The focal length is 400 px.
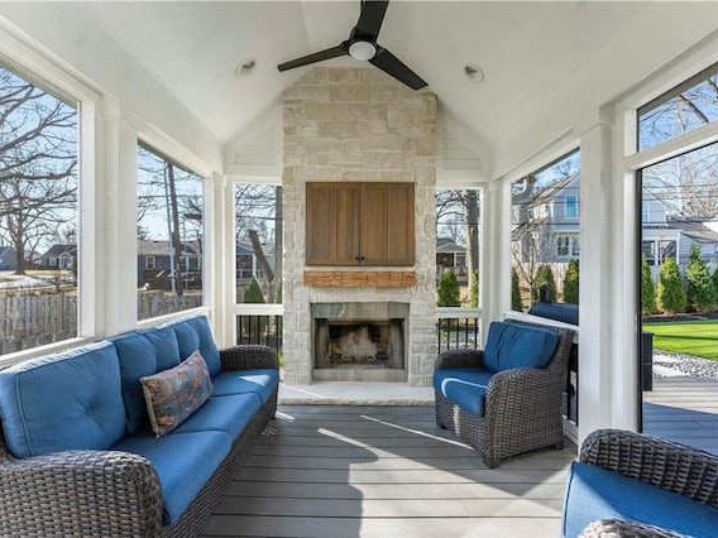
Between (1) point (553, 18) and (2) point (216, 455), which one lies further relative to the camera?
(1) point (553, 18)

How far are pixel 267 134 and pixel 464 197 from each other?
2.49 meters

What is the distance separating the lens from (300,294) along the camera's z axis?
4528mm

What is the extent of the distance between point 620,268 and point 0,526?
337cm

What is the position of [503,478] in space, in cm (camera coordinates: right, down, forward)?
(96, 139, 263)

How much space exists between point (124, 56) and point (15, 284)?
1637 mm

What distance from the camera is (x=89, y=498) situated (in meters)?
1.49

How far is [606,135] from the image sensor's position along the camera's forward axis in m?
2.66

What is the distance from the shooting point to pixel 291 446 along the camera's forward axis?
122 inches

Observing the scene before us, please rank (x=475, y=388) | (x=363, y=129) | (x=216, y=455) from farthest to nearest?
(x=363, y=129) → (x=475, y=388) → (x=216, y=455)

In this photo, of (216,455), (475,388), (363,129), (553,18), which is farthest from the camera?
(363,129)

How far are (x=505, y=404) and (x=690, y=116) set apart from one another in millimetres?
2047

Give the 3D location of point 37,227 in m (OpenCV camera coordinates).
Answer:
(-1.74, -0.22, 2.21)

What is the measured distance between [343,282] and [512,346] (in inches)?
75.6

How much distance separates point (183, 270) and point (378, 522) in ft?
9.64

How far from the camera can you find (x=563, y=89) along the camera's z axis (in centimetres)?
307

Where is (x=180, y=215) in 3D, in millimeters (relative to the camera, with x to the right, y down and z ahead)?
(-1738, -523, 3937)

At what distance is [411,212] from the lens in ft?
14.8

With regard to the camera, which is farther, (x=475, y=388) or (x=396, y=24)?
(x=396, y=24)

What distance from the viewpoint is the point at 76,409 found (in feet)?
5.96

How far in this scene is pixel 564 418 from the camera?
3382 mm

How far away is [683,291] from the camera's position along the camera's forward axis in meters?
2.29

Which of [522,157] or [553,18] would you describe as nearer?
[553,18]
